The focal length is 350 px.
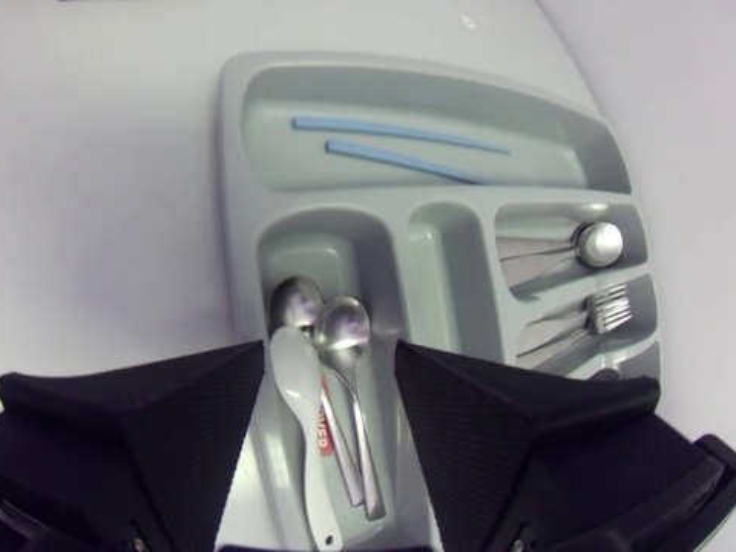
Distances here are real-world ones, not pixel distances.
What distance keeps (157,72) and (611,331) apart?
41.6cm

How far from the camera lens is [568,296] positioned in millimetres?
226

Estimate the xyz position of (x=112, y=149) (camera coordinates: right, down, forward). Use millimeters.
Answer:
(-130, -65, 136)

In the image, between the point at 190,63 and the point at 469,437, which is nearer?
the point at 469,437

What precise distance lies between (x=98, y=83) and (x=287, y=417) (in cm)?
21.1

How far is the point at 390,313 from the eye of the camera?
0.155 m

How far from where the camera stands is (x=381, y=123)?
205mm

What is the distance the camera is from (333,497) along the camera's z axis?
15.5cm

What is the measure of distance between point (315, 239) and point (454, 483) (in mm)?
124

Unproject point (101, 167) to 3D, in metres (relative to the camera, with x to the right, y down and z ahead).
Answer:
(-0.133, -0.054, 0.132)

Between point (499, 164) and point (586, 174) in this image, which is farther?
point (586, 174)

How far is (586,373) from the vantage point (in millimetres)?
227

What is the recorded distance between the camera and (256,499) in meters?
0.141

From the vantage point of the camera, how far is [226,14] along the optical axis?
174 millimetres

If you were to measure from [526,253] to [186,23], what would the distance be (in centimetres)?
28.8

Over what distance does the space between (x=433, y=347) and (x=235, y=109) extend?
0.506 ft

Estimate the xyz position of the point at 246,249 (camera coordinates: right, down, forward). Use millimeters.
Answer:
(-47, -10, 129)

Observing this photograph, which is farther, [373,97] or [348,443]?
[373,97]

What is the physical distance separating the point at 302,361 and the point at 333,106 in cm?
14.3

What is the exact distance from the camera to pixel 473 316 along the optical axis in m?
0.176

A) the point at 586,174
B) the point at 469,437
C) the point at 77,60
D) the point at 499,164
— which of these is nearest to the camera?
the point at 469,437

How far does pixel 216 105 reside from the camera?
164 mm

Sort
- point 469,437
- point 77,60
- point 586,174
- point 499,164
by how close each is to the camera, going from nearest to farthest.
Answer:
point 469,437, point 77,60, point 499,164, point 586,174
